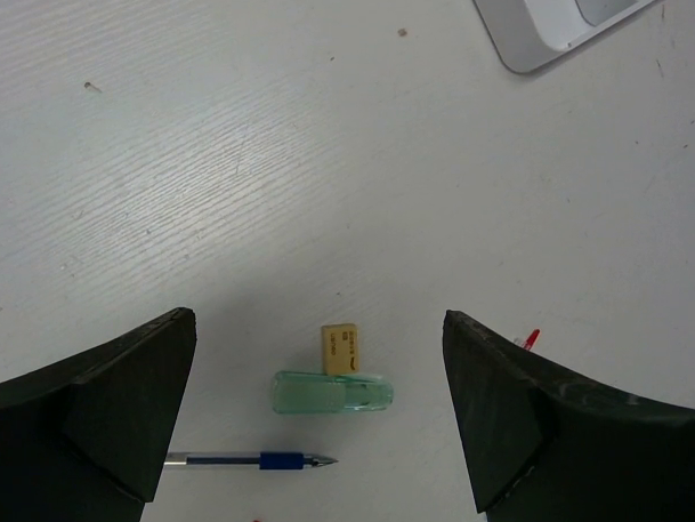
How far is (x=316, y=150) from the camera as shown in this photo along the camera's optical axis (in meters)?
0.302

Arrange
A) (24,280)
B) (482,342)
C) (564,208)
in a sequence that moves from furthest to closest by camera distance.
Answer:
(564,208) → (24,280) → (482,342)

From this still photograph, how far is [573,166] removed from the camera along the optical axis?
359 millimetres

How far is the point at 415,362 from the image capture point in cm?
32.7

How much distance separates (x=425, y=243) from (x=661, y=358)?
244 millimetres

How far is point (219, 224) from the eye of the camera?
11.25 inches

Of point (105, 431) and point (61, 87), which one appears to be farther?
point (61, 87)

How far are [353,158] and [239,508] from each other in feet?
0.820

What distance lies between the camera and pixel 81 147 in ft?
0.859

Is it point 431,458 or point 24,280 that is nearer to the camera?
point 24,280

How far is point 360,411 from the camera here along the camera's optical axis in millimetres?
316

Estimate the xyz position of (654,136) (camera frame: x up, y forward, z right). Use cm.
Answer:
(10.4, 38.1, 25.6)

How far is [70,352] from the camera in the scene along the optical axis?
26.4cm

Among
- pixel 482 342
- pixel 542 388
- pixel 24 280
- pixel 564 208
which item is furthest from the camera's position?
pixel 564 208

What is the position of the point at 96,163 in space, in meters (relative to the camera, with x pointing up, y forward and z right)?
(0.059, 0.264, -0.151)

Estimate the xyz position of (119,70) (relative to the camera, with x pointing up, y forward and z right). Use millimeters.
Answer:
(115, 266, -138)

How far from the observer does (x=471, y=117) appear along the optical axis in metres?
0.333

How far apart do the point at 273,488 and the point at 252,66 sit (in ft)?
0.922

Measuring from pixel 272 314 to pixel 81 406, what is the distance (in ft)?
0.703

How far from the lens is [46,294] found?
0.259m

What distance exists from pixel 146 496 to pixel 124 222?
0.199 m

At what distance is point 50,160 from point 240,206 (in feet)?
0.370
